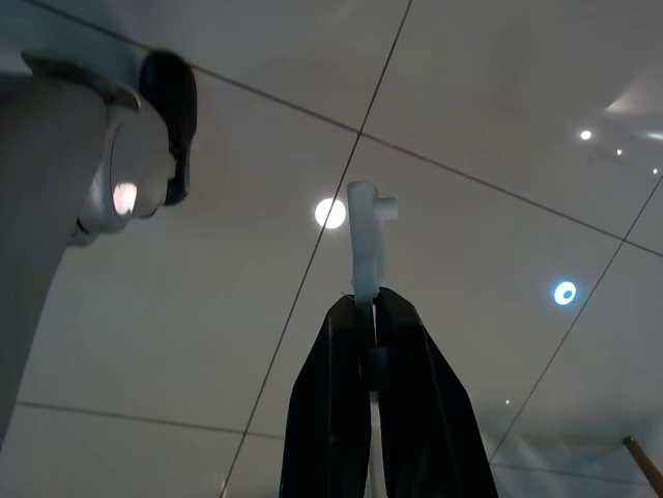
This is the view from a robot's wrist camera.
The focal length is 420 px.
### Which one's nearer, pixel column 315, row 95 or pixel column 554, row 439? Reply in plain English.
Between pixel column 315, row 95 and pixel column 554, row 439, the one more in the foreground is pixel column 315, row 95.

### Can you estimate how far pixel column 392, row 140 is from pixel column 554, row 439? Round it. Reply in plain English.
The real-world distance between pixel column 554, row 439 and pixel column 392, row 140 is approximately 77 cm.

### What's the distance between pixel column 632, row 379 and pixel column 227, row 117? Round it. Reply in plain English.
The distance from pixel column 632, row 379 to pixel column 227, row 117 is 100 cm.

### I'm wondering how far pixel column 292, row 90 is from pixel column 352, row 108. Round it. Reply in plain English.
Taking depth into account, pixel column 352, row 108 and pixel column 292, row 90 are 9 cm apart.

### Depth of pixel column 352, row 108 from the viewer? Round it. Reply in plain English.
In this image, the depth of pixel column 352, row 108 is roughly 62 cm.

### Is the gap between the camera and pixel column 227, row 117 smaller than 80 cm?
yes

